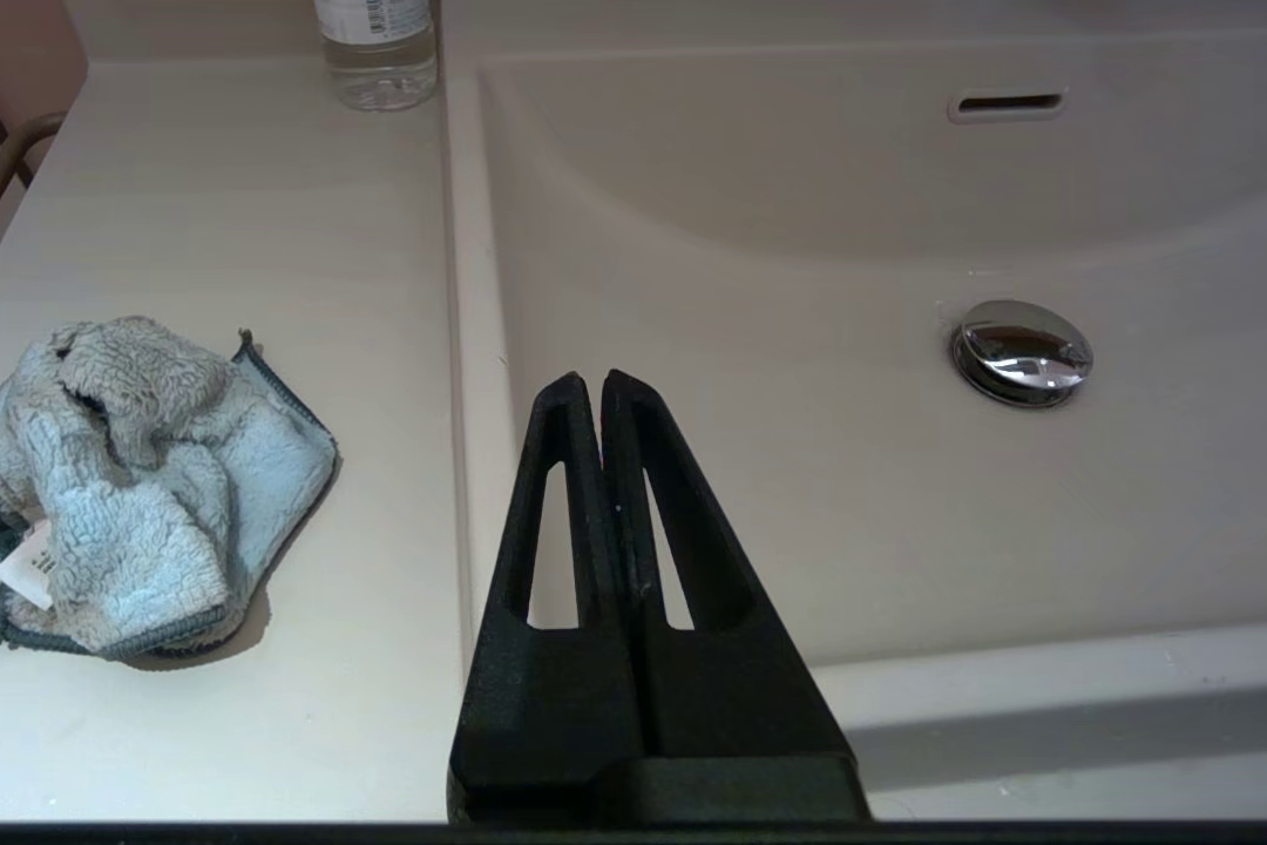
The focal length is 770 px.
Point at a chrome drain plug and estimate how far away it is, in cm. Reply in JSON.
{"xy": [1023, 356], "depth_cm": 38.5}
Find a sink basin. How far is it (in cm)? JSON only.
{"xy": [746, 203], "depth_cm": 44.5}
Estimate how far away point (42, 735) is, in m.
0.23
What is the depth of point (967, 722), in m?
0.18
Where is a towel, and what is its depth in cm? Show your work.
Position in the image: (142, 444)
Edges: (5, 382), (248, 603)
Size in the image = √((248 - 5)² + (603 - 382)²) = 328 px
Actual size ≈ 10.6 cm
Distance from the camera = focal length · actual size / size in the image = 770 · 10.6 / 328 = 24.9 cm
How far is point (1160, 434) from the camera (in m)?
0.35
